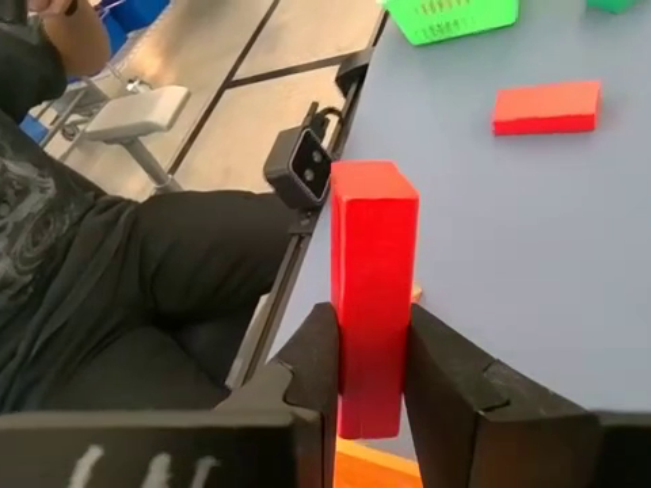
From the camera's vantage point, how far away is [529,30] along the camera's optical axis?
1.100 ft

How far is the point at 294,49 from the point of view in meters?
2.268

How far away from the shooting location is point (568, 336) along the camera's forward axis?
0.682 feet

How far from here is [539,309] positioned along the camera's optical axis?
0.727 feet

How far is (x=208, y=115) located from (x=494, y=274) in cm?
231.2

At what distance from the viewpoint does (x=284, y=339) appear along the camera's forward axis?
286 millimetres

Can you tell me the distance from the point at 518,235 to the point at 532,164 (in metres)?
0.052

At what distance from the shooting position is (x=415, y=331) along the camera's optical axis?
0.285 ft

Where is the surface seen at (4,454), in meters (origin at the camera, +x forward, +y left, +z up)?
(0.035, 0.026, -0.017)

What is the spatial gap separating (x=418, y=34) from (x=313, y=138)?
14.2 centimetres

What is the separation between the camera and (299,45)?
7.453 feet

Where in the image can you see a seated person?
(38, 244)

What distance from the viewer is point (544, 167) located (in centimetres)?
26.4

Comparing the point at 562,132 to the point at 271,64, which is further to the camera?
the point at 271,64

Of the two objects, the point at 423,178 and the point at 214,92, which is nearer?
the point at 423,178

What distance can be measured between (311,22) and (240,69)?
1.518 feet

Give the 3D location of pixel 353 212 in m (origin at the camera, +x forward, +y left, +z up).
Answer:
(0.081, -0.005, 0.006)

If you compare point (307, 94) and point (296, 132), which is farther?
point (307, 94)
